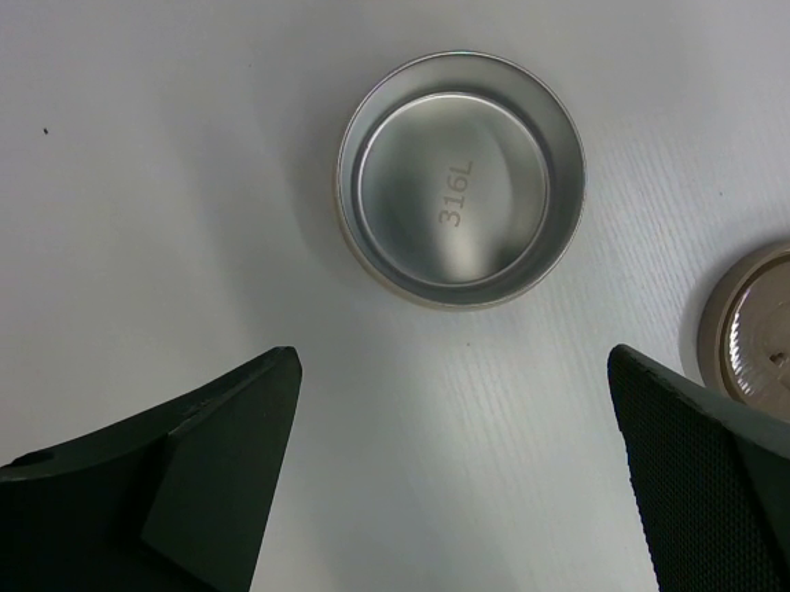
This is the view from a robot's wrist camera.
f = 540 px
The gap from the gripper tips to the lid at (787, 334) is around 240 mm.
